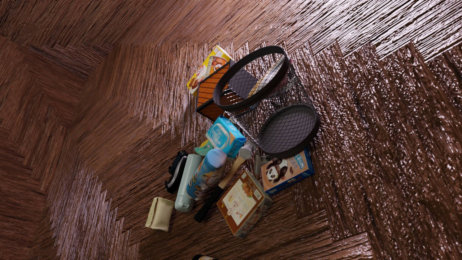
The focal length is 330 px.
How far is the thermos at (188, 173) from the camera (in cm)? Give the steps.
Edge pixels: (196, 154), (182, 212)
Real size parallel to the image plane: about 21.8 cm
Size in the image = sqrt((196 - 182)^2 + (212 - 154)^2) = 60 px
Distance from the camera = focal length * real size / size in the image = 330 * 21.8 / 60 = 119.9 cm
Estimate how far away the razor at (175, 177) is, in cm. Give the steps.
Edge pixels: (187, 157), (165, 189)
Real size parallel to the image plane: about 15.1 cm
Size in the image = sqrt((187 - 165)^2 + (189 - 157)^2) = 39 px
Distance from the camera = focal length * real size / size in the image = 330 * 15.1 / 39 = 127.8 cm
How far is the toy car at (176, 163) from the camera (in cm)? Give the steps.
Edge pixels: (185, 150), (168, 172)
Real size parallel to the image plane: about 11.0 cm
Size in the image = sqrt((185 - 168)^2 + (172 - 150)^2) = 28 px
Distance from the camera = focal length * real size / size in the image = 330 * 11.0 / 28 = 129.6 cm
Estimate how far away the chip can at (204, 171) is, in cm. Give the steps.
Edge pixels: (222, 151), (192, 198)
Real size parallel to the image plane: about 18.2 cm
Size in the image = sqrt((222 - 192)^2 + (198 - 151)^2) = 56 px
Distance from the camera = focal length * real size / size in the image = 330 * 18.2 / 56 = 107.2 cm
